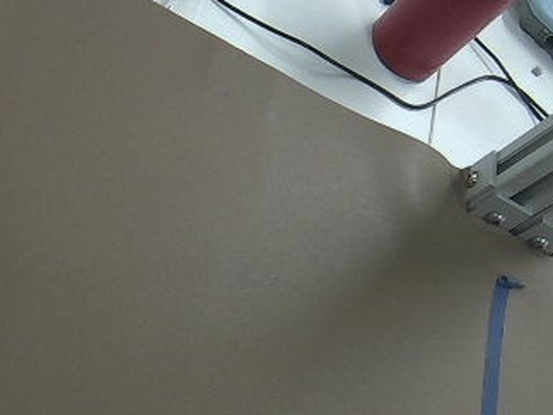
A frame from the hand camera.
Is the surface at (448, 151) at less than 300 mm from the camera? No.
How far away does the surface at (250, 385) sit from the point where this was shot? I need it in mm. 350
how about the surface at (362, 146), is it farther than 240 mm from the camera Yes.
